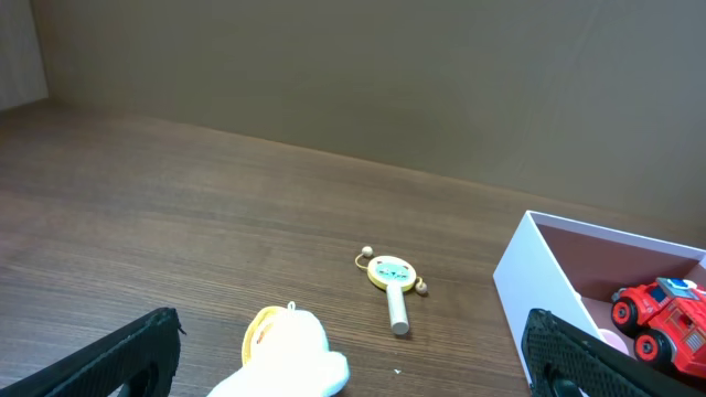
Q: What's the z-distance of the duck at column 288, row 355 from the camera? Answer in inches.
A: 7.8 inches
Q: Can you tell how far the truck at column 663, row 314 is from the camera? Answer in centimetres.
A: 33.0 centimetres
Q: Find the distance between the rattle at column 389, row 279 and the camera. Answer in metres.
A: 0.355 metres
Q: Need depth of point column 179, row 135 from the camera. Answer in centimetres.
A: 57.0 centimetres
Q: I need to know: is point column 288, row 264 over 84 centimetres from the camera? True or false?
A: false
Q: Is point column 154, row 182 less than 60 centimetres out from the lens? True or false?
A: true
